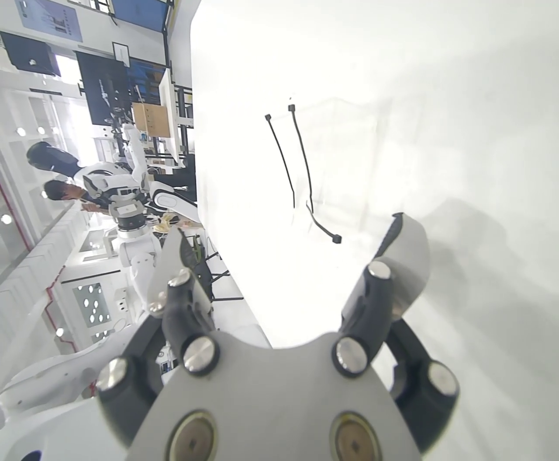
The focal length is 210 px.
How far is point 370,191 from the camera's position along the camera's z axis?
147 millimetres

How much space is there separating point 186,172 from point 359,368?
8.330 feet

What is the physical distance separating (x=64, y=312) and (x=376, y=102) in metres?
6.894

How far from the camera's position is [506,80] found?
0.086 m

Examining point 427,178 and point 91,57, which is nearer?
point 427,178

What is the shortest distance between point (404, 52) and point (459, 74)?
3.6cm

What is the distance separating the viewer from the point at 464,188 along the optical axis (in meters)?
0.103

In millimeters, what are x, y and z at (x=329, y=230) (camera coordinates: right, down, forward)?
(43, 9, 186)

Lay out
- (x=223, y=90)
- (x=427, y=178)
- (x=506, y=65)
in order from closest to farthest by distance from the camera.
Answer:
(x=506, y=65) < (x=427, y=178) < (x=223, y=90)

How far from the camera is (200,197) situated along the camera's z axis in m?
0.688

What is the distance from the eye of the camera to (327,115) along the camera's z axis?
0.170 m

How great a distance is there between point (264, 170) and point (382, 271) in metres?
0.225

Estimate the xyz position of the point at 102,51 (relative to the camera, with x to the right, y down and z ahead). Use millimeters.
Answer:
(-3213, -2996, 3409)

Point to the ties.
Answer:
(303, 149)

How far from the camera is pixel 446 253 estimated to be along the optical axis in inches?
4.44

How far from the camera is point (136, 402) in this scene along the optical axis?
5.6 centimetres

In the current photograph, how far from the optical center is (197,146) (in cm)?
62.0

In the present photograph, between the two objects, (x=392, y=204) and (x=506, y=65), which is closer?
(x=506, y=65)
